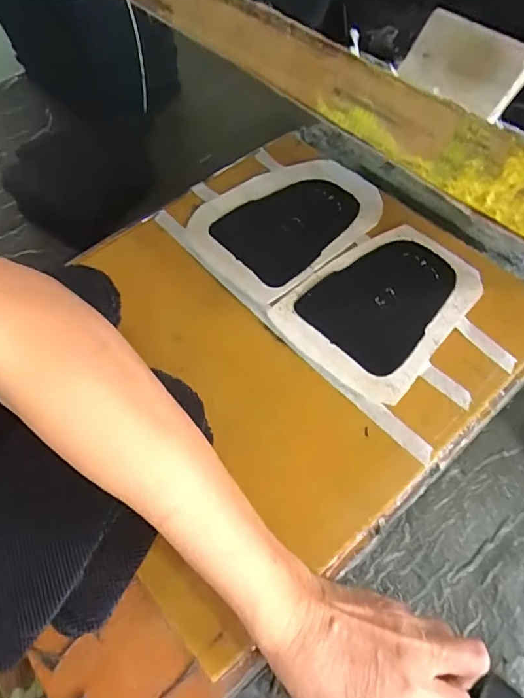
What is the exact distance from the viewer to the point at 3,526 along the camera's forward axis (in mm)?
286

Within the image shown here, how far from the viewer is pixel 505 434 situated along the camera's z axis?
41.1 centimetres

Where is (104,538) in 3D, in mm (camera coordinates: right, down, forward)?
(-93, 112, 280)

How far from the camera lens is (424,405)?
1.224ft

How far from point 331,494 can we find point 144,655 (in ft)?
0.518

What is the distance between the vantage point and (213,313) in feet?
1.403

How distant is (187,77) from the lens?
68.5 centimetres

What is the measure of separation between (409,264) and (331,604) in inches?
11.90

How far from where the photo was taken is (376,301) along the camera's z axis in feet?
1.394

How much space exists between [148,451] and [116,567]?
0.092 m

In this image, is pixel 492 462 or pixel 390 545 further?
pixel 492 462

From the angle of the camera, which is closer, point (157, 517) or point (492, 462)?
point (157, 517)

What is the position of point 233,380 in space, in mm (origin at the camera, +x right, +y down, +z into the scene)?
(-23, 26, 398)

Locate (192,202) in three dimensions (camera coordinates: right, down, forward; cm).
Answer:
(-7.3, -15.2, 49.8)

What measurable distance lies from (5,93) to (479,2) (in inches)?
27.10

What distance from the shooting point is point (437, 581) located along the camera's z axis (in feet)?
1.141

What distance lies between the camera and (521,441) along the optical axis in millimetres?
409

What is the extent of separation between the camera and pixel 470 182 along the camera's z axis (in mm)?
199

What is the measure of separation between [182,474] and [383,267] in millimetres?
293

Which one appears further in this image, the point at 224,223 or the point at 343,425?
the point at 224,223

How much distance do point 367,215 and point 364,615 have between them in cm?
36.0

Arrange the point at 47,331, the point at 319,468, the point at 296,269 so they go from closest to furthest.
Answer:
1. the point at 47,331
2. the point at 319,468
3. the point at 296,269

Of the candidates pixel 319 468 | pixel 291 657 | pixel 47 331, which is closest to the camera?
pixel 47 331
